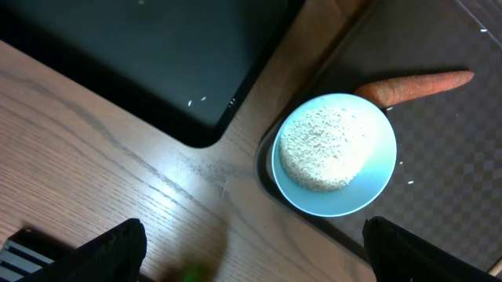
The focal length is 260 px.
In the left-right direction, the bowl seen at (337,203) is displaced from the claw by 8.8 cm right.
For alignment with the black tray seen at (413,36), the direction of travel is right.
Only counting the approach direction, the bowl is forward of the fingertip plane by 13.8 cm.
